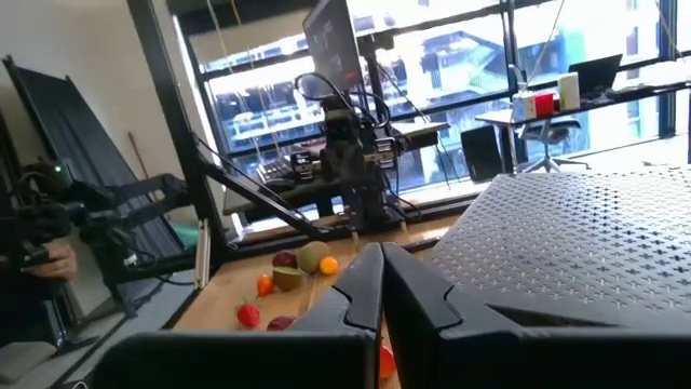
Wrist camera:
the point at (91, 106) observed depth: 328.4 centimetres
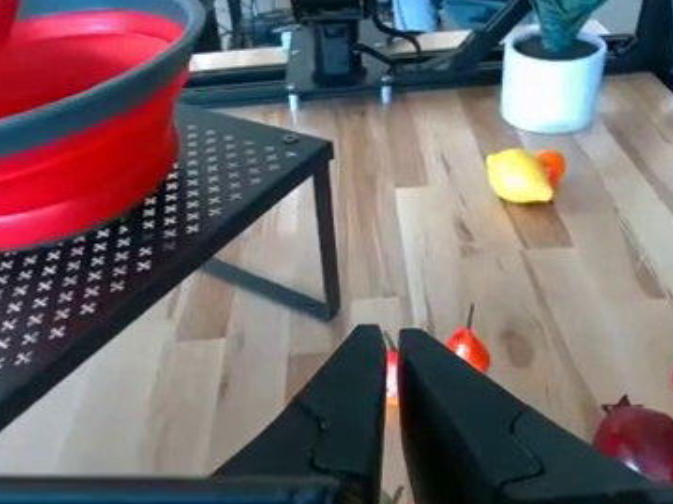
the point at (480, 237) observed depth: 49.6 centimetres
